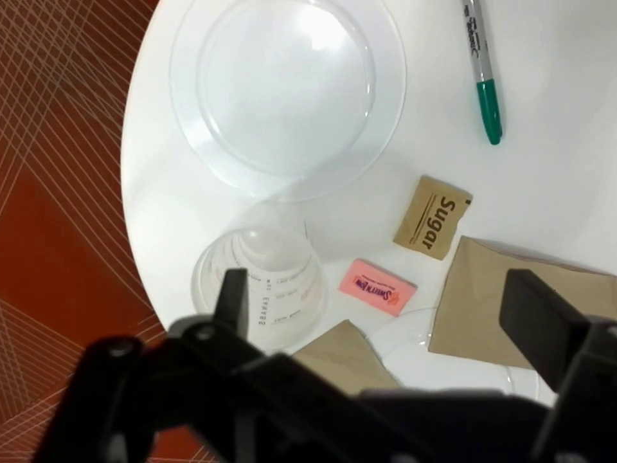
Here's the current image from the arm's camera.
Let me know the depth of the brown packet located at <435, 217>. I need it in centimetres. Answer: 40.0 centimeters
What's the grasp width for the brown packet located at <435, 217> in centimetres? Answer: 4.6 centimeters
Report the longest visible dimension of the pink sweetener packet located at <378, 287>. I need it in centimetres. Answer: 6.2 centimeters
Can you tell whether the pink sweetener packet located at <378, 287> is broader than 1 centimeter? Answer: Yes
dist the pink sweetener packet located at <378, 287> to the brown packet located at <435, 217> in centimetres? Answer: 8.0 centimeters
